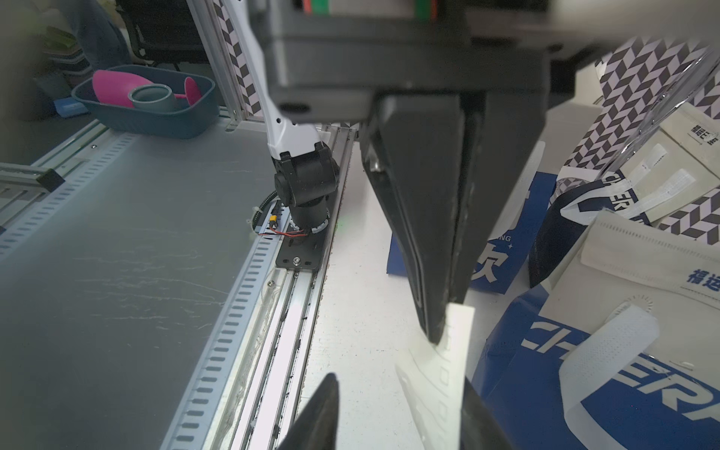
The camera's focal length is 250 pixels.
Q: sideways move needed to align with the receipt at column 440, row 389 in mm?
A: Right by 18 millimetres.
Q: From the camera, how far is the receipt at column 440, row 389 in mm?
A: Around 83 millimetres.
